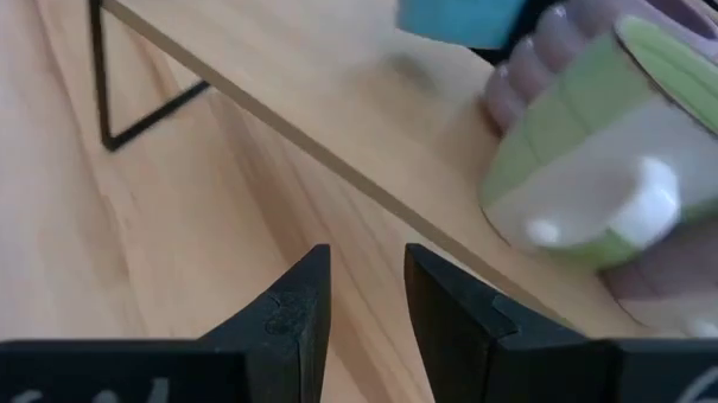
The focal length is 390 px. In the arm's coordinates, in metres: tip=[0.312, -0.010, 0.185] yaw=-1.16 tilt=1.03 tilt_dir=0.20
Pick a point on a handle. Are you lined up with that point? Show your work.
Handle: pixel (645, 217)
Where the gripper would land, going straight down: (253, 384)
Offset right in the image ≈ 0.093 m
Offset up in the image ≈ 0.021 m
Image right, in the arm's axes = (cos(yaw), sin(yaw)) = (cos(-1.16), sin(-1.16)) = (0.399, -0.917)
Image up, in the arm's axes = (-sin(yaw), cos(yaw)) = (0.917, 0.399)
Move = offset right × image right + offset up × image up = 0.093 × (0.399, -0.917) + 0.021 × (0.917, 0.399) = (0.056, -0.077) m
New position = tip + move = (0.312, -0.010) + (0.056, -0.077) = (0.368, -0.087) m
Distance to move = √(0.056² + (-0.077)²) = 0.095 m
Lined up (within 0.02 m)? 0.095 ≥ 0.02, so no
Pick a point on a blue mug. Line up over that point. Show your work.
Blue mug: pixel (458, 10)
Where the gripper would land, going straight down: (253, 384)
Offset right in the image ≈ 0.066 m
Offset up in the image ≈ 0.175 m
Image right, in the arm's axes = (cos(yaw), sin(yaw)) = (cos(-1.16), sin(-1.16)) = (0.399, -0.917)
Image up, in the arm's axes = (-sin(yaw), cos(yaw)) = (0.917, 0.399)
Move = offset right × image right + offset up × image up = 0.066 × (0.399, -0.917) + 0.175 × (0.917, 0.399) = (0.187, 0.009) m
New position = tip + move = (0.312, -0.010) + (0.187, 0.009) = (0.499, -0.001) m
Distance to move = √(0.187² + 0.009²) = 0.187 m
Lined up before moving (within 0.02 m)? 0.187 ≥ 0.02, so no
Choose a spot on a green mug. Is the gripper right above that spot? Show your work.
Green mug: pixel (603, 176)
Where the gripper would land, going straight down: (253, 384)
Offset right in the image ≈ 0.098 m
Offset up in the image ≈ 0.048 m
Image right, in the arm's axes = (cos(yaw), sin(yaw)) = (cos(-1.16), sin(-1.16)) = (0.399, -0.917)
Image up, in the arm's axes = (-sin(yaw), cos(yaw)) = (0.917, 0.399)
Move = offset right × image right + offset up × image up = 0.098 × (0.399, -0.917) + 0.048 × (0.917, 0.399) = (0.083, -0.071) m
New position = tip + move = (0.312, -0.010) + (0.083, -0.071) = (0.395, -0.081) m
Distance to move = √(0.083² + (-0.071)²) = 0.109 m
Lined up (within 0.02 m)? 0.109 ≥ 0.02, so no
